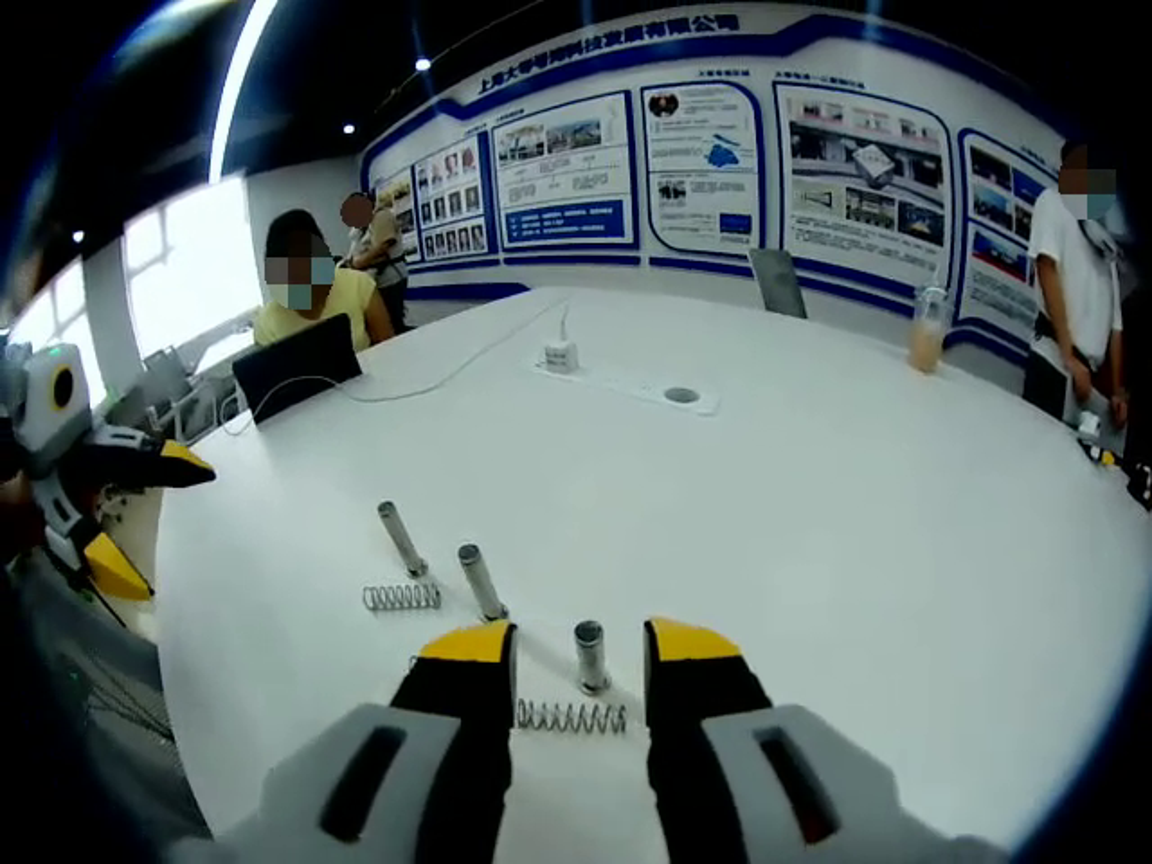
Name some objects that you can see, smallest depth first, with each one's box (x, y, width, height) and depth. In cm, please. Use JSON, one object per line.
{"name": "metal spring", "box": [515, 698, 111, 36], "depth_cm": 15.0}
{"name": "metal cylindrical pin", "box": [574, 621, 36, 74], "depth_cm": 15.5}
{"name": "metal cylindrical pin", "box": [457, 544, 51, 77], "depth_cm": 17.3}
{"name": "metal cylindrical pin", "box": [378, 500, 50, 78], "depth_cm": 20.2}
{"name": "metal spring", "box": [362, 583, 79, 29], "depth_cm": 21.5}
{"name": "black laptop", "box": [232, 313, 130, 112], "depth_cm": 47.6}
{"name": "white power adapter", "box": [544, 338, 36, 36], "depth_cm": 48.9}
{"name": "gray chair", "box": [747, 248, 61, 71], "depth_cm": 96.1}

